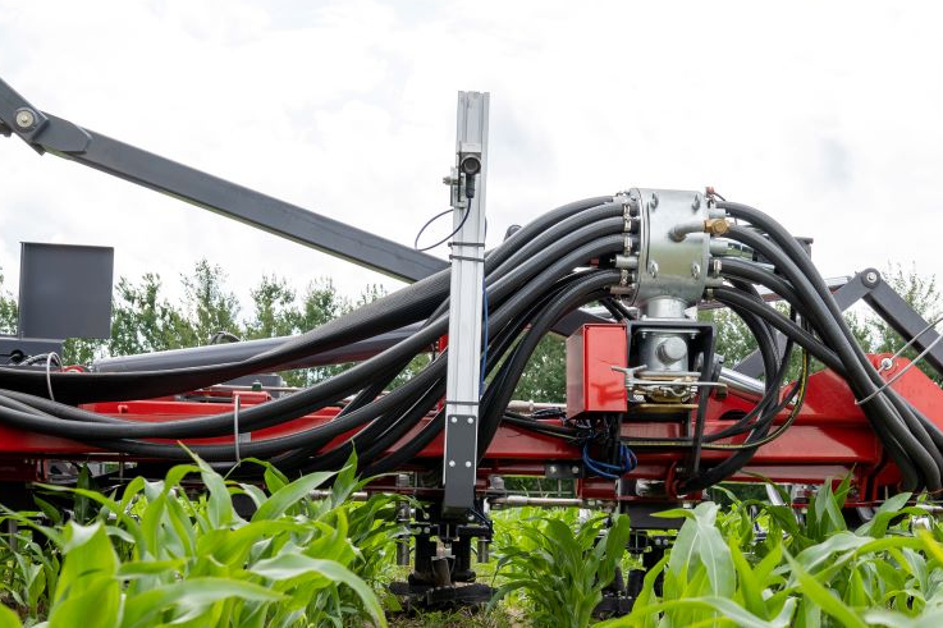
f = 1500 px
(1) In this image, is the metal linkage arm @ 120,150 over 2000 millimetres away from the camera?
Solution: yes
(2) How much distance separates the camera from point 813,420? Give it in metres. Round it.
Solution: Point 813,420 sits about 3.73 metres away.
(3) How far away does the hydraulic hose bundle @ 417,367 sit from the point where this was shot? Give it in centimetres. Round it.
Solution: Roughly 356 centimetres.
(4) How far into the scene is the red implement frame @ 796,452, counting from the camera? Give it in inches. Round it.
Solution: Looks like 146 inches.
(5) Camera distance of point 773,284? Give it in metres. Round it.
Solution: About 3.40 metres.
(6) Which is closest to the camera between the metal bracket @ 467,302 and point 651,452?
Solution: The closer one is the metal bracket @ 467,302.
